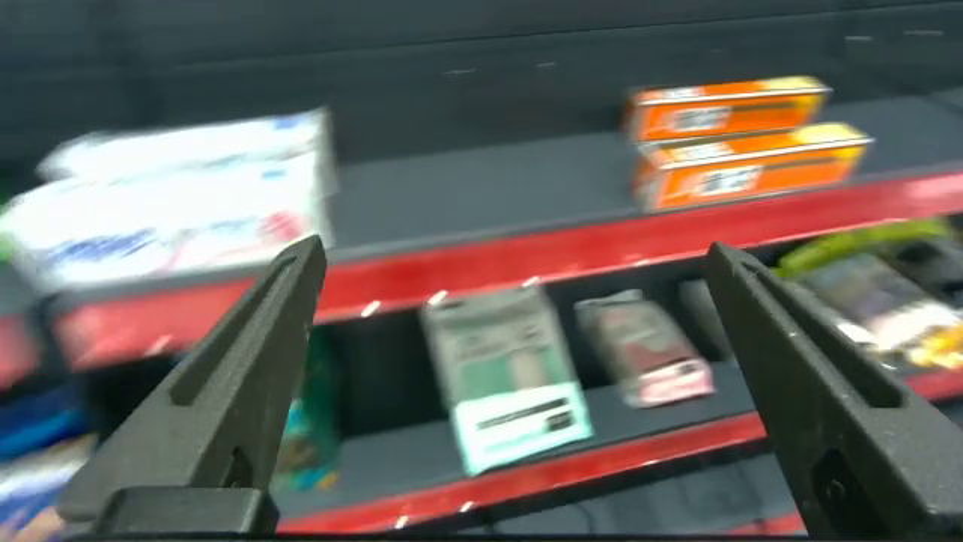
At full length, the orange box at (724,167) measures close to 191 mm.
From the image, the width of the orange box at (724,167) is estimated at 51 mm.
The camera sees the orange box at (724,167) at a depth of 390 mm.
